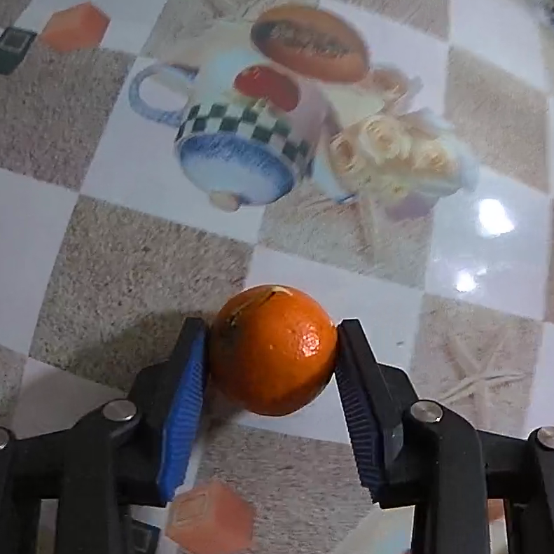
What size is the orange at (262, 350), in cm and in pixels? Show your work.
Real size: about 3.4 cm
Opposite edges: (209, 350), (336, 350)
Size in the image = 336 - 209 = 127 px
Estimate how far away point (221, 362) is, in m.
0.109
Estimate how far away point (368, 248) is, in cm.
15.6
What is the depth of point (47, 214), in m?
0.141
